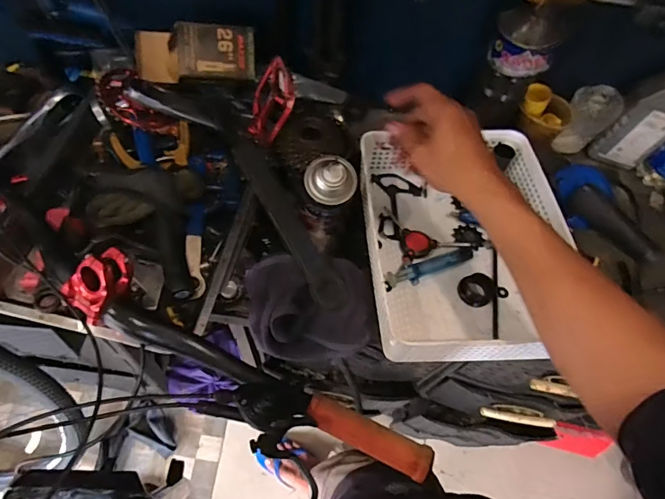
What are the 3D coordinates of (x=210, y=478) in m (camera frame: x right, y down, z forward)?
(-0.359, 0.672, 1.260)

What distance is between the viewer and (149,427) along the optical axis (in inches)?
50.93

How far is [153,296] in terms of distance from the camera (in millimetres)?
524

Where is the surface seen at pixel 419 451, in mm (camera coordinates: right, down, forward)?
(87, 205, 451)

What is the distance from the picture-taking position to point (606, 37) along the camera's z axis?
25.78 inches

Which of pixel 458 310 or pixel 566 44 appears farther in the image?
pixel 566 44

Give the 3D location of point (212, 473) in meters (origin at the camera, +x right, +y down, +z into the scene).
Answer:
(-0.353, 0.659, 1.263)

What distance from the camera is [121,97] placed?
60.0 centimetres

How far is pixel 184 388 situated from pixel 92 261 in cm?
95.0

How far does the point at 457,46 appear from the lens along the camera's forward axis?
637 millimetres

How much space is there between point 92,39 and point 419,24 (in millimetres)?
496

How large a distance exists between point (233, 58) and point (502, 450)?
4.212 ft

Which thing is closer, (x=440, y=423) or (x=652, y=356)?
(x=652, y=356)

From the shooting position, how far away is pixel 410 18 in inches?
24.77

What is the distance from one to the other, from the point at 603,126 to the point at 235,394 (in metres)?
0.69

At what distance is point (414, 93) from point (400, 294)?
0.859 feet

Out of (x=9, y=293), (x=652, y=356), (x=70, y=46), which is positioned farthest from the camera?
(x=70, y=46)

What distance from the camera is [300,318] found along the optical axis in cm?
56.3

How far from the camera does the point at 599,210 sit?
698mm

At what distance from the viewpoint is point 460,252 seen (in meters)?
0.62

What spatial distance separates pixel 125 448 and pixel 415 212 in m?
1.15

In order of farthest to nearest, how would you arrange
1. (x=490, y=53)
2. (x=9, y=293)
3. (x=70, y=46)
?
(x=70, y=46)
(x=490, y=53)
(x=9, y=293)

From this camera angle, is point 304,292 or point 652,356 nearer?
point 652,356
